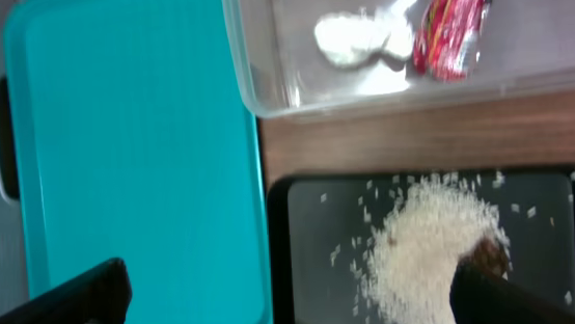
Prompt: How far is the spot at pixel (x=259, y=226) from the spot at pixel (x=160, y=173)? Measure in centimeters.
Response: 12.7 cm.

Prompt: How far into the scene is the spot at pixel (x=160, y=173), counting from the camera? Measure in centimeters.
Response: 37.4 cm.

Prompt: The spot at pixel (x=165, y=63) from the spot at pixel (x=301, y=179), distance? Measure in centimeters.
Response: 19.6 cm.

Prompt: The spot at pixel (x=206, y=41) is how far from the camera? Measure in centimeters.
Response: 35.6 cm.

